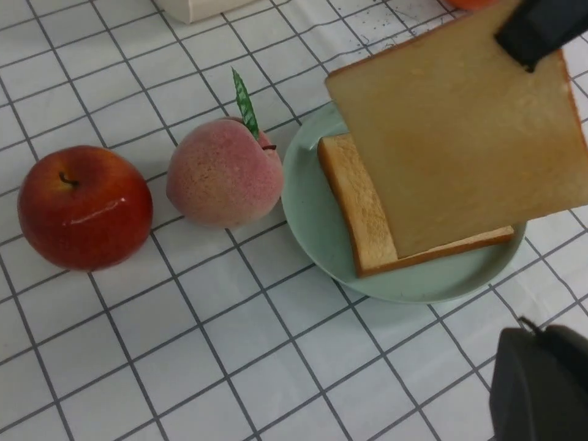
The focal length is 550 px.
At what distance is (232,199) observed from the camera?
0.36m

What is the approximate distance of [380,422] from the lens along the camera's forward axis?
35.5cm

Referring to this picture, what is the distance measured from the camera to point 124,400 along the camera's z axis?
35.4 centimetres

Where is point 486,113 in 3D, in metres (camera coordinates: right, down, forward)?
(0.095, -0.054, 0.272)

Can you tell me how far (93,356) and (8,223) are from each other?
0.405 feet

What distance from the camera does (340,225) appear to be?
1.346ft

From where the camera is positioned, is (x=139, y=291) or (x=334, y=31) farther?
(x=334, y=31)

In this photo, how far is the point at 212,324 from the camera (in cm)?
38.2

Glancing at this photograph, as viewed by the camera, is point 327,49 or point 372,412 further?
point 327,49

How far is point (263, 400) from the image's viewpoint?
358 millimetres

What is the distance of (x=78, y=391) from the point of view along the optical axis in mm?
356

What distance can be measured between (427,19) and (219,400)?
420 millimetres

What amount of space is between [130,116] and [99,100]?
32mm

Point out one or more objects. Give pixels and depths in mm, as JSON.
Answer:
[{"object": "flat slice", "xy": [353, 202], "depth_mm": 391}, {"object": "plate", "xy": [316, 227], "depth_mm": 413}, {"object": "held slice", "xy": [463, 141], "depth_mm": 281}]

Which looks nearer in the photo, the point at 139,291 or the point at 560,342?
the point at 560,342

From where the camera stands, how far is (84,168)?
1.133 ft

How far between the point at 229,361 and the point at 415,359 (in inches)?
4.99

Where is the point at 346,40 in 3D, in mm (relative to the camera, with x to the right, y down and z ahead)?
(51, -174, 538)
